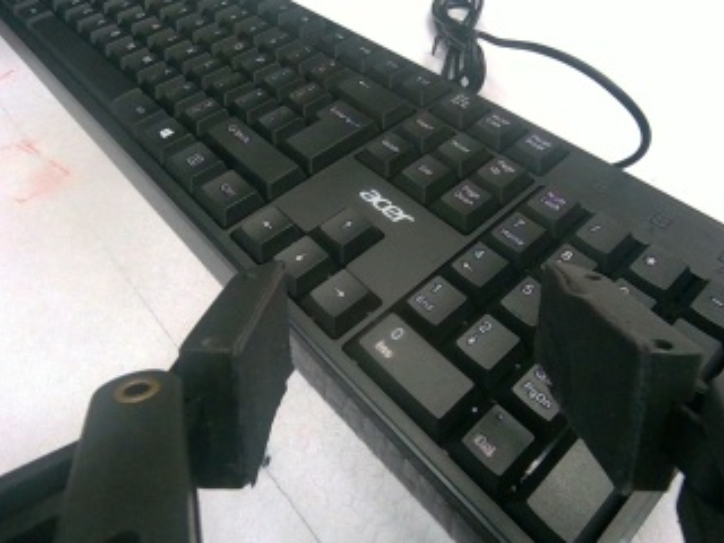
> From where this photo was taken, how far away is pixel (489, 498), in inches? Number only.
4.5
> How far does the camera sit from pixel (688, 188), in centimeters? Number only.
19.7
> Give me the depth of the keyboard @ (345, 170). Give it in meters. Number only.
0.184
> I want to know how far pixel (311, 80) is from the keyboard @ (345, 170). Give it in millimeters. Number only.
65
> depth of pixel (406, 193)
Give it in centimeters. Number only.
17.8
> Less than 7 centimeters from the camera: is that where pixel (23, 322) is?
no
